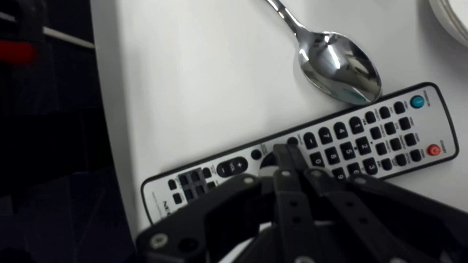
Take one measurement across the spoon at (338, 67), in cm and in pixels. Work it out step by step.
Actual size ≈ 8.8 cm
Endpoints: (278, 14), (375, 100)
Size in pixels = √((375 - 278)² + (100 - 14)²) = 130 px
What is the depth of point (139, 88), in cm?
20.9
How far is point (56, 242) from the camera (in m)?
1.271
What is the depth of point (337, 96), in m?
0.171
